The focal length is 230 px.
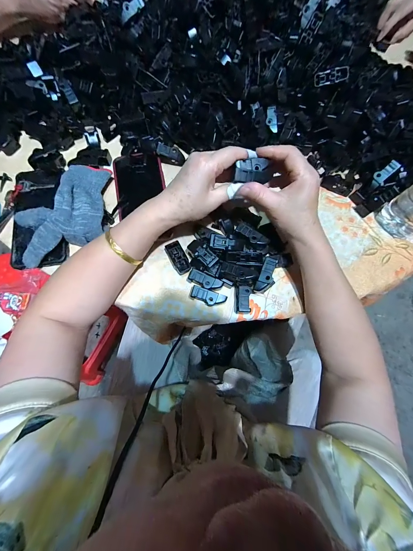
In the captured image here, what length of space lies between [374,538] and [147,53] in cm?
62.7

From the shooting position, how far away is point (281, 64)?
36.6 centimetres

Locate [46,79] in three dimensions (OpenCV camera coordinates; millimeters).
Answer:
(-262, -321, 384)

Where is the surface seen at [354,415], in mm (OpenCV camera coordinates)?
(176, 166, 278)

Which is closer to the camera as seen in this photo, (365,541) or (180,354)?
(365,541)

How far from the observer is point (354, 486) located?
0.21m

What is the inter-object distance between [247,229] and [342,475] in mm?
277

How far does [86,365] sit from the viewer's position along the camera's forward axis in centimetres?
88.0

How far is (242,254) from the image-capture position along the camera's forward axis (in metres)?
0.32

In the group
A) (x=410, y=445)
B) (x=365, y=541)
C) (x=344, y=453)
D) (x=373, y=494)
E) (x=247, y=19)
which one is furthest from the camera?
(x=410, y=445)

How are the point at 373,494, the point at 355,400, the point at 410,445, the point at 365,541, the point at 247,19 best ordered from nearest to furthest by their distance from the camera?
the point at 365,541
the point at 373,494
the point at 355,400
the point at 247,19
the point at 410,445

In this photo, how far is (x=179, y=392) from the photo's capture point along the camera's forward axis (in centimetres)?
43.0

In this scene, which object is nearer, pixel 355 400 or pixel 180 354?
pixel 355 400

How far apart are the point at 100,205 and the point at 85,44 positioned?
27.5cm

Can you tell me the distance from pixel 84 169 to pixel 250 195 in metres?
0.27

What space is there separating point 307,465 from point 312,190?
297 mm

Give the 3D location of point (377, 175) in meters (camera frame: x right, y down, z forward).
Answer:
(0.265, -0.154, 0.363)

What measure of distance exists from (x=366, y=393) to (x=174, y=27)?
58.2cm

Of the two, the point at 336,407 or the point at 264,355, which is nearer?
the point at 336,407

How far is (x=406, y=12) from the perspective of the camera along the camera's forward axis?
0.47m

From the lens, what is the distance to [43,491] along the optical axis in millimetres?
161

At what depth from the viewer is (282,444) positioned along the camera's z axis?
0.29m

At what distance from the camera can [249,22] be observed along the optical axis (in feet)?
1.17
